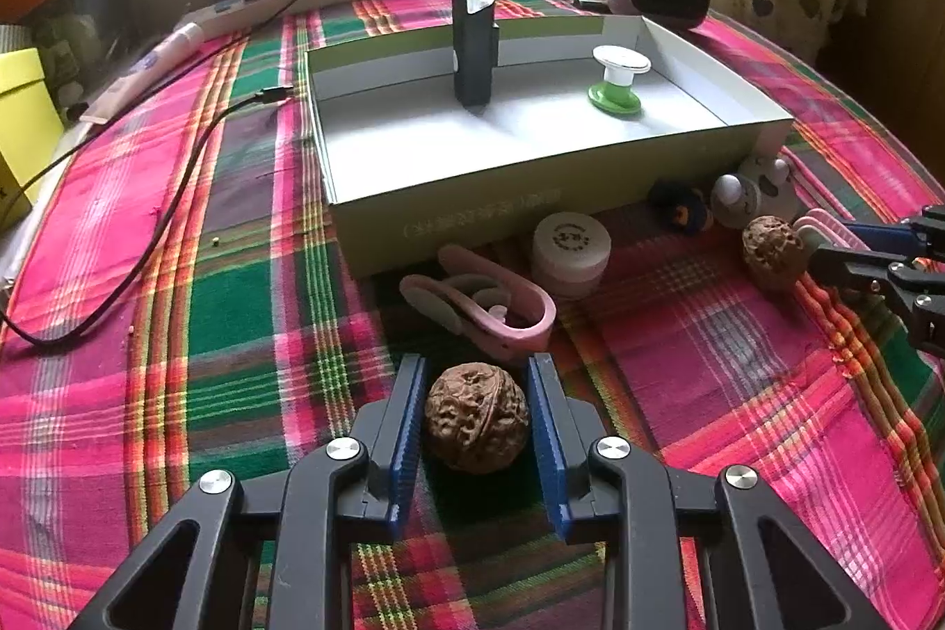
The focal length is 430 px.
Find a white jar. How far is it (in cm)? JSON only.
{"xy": [571, 253], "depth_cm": 13.9}
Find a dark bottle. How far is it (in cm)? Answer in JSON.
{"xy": [473, 44], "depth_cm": 20.2}
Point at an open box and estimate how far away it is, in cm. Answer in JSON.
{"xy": [546, 189], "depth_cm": 15.1}
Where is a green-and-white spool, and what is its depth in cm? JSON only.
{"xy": [617, 81], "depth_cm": 22.2}
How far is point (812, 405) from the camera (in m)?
0.118
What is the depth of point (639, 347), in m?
0.137
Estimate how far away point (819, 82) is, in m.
0.337
